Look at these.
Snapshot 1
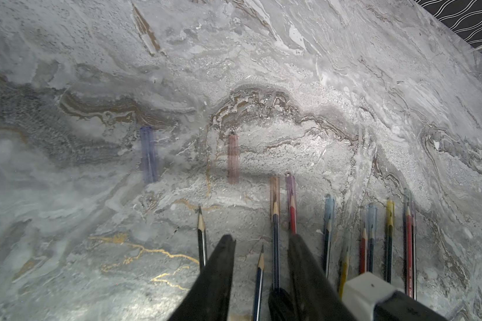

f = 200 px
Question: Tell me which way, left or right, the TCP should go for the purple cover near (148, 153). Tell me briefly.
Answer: Pretty sure it's left.

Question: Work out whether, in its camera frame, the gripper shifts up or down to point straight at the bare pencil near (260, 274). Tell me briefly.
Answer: Go down.

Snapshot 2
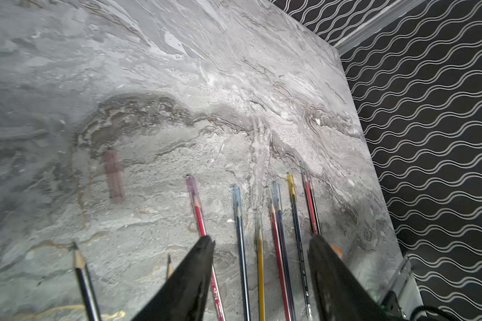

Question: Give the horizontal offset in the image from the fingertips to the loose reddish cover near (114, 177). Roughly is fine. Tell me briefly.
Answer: Approximately 14 cm left.

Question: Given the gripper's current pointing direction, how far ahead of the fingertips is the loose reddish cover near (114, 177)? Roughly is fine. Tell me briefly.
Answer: Roughly 9 cm.

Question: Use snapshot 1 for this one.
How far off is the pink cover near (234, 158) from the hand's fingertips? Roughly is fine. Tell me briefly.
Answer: 12 cm.

